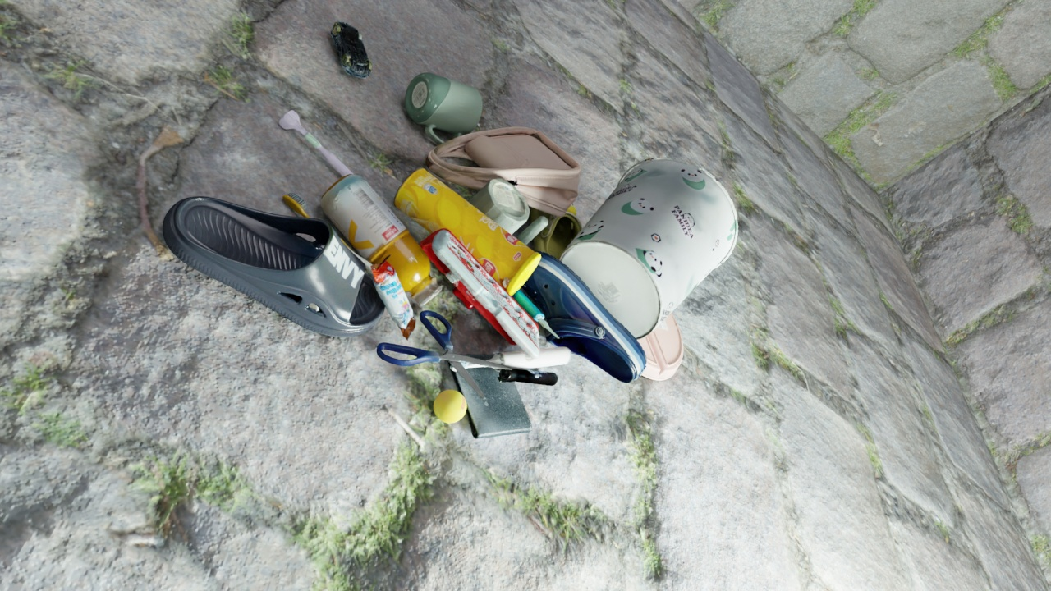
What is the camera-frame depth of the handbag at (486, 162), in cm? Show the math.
Opposite edges: (430, 151), (575, 200)
True size across the view ≈ 24.6 cm
Apparent size = √((575 − 430)² + (200 − 151)²) = 153 px
Focal length ≈ 750 px
Depth = focal length × true size ÷ apparent size = 750 × 24.6 ÷ 153 = 120.6 cm
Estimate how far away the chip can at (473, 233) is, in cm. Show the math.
Opposite edges: (403, 182), (529, 277)
True size across the view ≈ 22.2 cm
Apparent size = √((529 − 403)² + (277 − 182)²) = 158 px
Depth = focal length × true size ÷ apparent size = 750 × 22.2 ÷ 158 = 105.4 cm
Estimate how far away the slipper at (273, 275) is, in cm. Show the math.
Opposite edges: (174, 203), (381, 314)
True size across the view ≈ 26.4 cm
Apparent size = √((381 − 174)² + (314 − 203)²) = 235 px
Depth = focal length × true size ÷ apparent size = 750 × 26.4 ÷ 235 = 84.3 cm
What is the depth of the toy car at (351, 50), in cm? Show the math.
Opposite edges: (340, 21), (361, 78)
True size across the view ≈ 9.6 cm
Apparent size = √((361 − 340)² + (78 − 21)²) = 61 px
Depth = focal length × true size ÷ apparent size = 750 × 9.6 ÷ 61 = 118.0 cm
